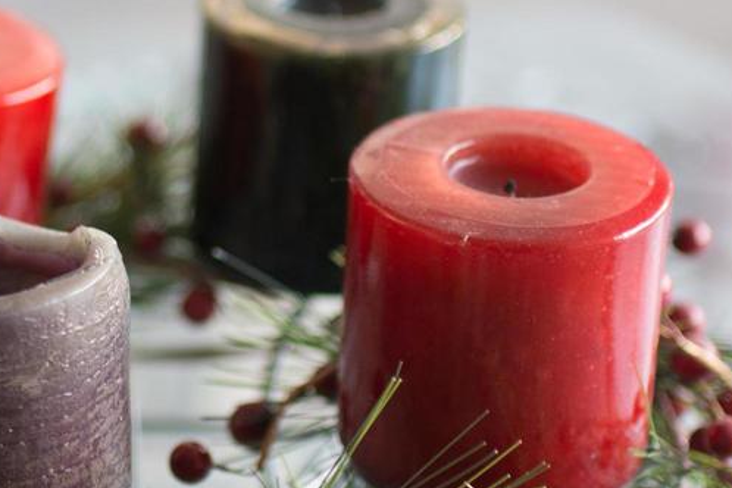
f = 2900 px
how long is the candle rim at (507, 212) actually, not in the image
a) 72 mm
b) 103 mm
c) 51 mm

a)

